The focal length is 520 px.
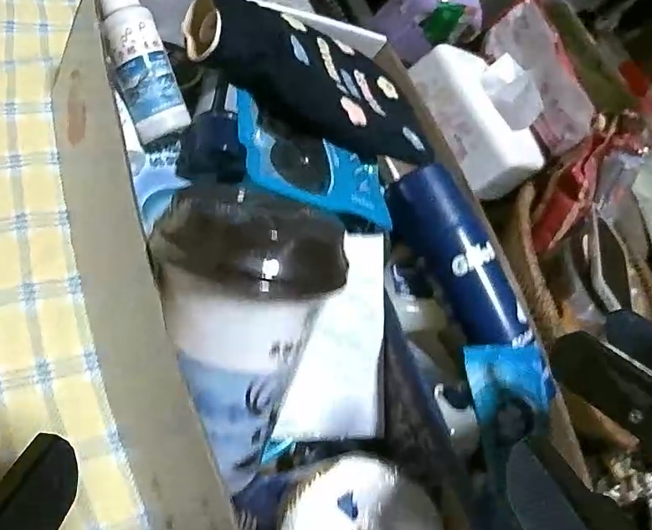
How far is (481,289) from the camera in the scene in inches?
11.97

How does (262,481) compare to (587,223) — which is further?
(587,223)

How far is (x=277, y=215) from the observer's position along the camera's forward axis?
0.192 metres

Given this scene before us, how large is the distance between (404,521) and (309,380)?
86mm

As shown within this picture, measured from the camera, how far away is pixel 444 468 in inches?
8.78

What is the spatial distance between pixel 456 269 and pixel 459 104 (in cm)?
28.0

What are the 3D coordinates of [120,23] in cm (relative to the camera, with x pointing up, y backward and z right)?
(13.1, -23.9, -10.7)

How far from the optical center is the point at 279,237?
0.181 m

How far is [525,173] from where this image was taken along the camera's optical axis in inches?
21.08

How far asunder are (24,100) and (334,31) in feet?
0.772

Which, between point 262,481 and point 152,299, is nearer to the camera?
point 152,299

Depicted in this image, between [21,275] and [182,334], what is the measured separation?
14.0 cm

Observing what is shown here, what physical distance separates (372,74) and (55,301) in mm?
265

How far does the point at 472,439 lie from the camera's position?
0.256 m

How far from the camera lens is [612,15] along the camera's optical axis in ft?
7.898

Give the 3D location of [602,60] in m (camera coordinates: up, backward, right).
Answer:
(0.259, -0.549, 0.350)

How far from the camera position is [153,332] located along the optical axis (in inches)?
7.59

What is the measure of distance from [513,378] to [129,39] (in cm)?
28.7

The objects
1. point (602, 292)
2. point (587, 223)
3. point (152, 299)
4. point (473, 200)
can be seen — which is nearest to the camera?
point (152, 299)

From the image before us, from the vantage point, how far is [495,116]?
51.7 centimetres

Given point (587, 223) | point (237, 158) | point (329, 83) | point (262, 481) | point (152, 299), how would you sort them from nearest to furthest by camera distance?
point (152, 299)
point (262, 481)
point (237, 158)
point (329, 83)
point (587, 223)

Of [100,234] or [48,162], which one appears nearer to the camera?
[100,234]

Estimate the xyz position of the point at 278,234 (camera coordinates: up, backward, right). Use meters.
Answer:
(0.011, -0.182, -0.017)
